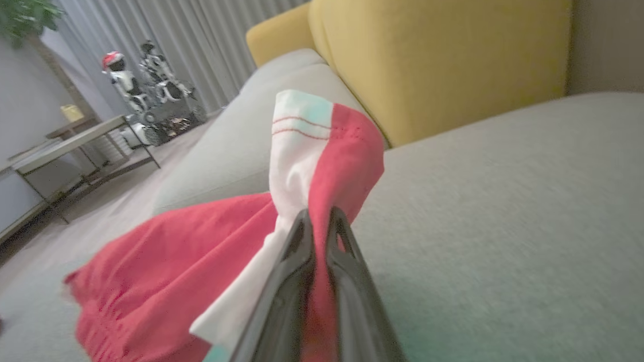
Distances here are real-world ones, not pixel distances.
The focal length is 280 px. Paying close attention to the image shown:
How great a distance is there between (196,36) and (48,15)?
1.36 metres

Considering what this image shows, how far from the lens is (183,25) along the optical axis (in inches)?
128.34

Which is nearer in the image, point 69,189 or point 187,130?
point 69,189

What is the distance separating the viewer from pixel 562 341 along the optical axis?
136 mm

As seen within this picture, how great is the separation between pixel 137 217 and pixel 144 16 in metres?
2.84

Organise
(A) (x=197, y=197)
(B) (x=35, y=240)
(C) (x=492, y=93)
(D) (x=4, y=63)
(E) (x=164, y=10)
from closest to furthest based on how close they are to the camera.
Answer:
(C) (x=492, y=93) < (A) (x=197, y=197) < (B) (x=35, y=240) < (D) (x=4, y=63) < (E) (x=164, y=10)

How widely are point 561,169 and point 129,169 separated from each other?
2.84 m

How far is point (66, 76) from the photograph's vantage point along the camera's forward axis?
2.81 meters

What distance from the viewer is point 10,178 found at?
1891 millimetres

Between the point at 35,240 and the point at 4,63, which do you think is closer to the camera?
the point at 35,240

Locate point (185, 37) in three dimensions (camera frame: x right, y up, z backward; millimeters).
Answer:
(-1594, 1678, -3313)

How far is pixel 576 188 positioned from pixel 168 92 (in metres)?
3.62

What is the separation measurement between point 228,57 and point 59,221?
245.3 cm

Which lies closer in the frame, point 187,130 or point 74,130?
point 74,130

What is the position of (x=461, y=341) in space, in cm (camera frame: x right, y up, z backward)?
(7.8, -8.9, -15.2)

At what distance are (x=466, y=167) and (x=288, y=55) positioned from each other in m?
2.39

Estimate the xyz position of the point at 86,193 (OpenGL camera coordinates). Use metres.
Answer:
(-1.961, -0.106, -2.270)

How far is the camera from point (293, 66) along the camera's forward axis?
5.616 feet

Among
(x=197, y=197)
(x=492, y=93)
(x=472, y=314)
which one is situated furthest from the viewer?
(x=197, y=197)

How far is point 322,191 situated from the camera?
3.75 inches

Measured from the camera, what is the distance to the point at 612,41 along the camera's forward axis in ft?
1.33

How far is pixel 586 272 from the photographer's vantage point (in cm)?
16.0

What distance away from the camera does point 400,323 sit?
0.558 ft
